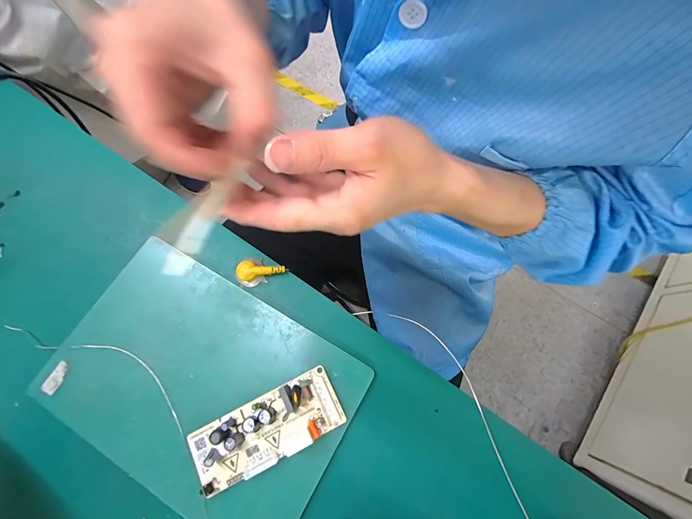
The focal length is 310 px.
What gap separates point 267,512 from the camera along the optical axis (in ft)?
0.666

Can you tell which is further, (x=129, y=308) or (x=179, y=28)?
(x=129, y=308)

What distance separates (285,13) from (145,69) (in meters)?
0.177

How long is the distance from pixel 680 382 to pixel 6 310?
42.77 inches

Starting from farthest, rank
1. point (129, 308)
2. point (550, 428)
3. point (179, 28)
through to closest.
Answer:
point (550, 428) → point (129, 308) → point (179, 28)

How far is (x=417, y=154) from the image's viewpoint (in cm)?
17.6

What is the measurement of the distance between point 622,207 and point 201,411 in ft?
1.140

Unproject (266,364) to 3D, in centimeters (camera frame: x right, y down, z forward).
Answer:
(-6.0, 7.9, 23.0)

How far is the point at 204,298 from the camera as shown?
0.813 feet

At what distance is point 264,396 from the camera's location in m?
0.221

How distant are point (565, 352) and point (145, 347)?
1.105 metres

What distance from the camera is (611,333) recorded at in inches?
37.09

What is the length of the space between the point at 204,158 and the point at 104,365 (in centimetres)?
18.9

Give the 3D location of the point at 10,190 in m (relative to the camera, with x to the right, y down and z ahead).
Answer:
(-0.315, -0.065, 0.287)

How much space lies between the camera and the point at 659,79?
161 mm

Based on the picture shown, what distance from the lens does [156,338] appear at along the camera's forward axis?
239mm

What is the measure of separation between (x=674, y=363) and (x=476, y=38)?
88.3 centimetres

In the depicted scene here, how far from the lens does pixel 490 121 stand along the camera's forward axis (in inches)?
9.36

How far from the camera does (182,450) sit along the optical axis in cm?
21.3

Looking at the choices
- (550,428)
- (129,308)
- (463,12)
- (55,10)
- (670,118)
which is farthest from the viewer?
(550,428)

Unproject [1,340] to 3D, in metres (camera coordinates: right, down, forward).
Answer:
(-0.279, 0.066, 0.247)

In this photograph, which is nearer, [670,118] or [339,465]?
[670,118]
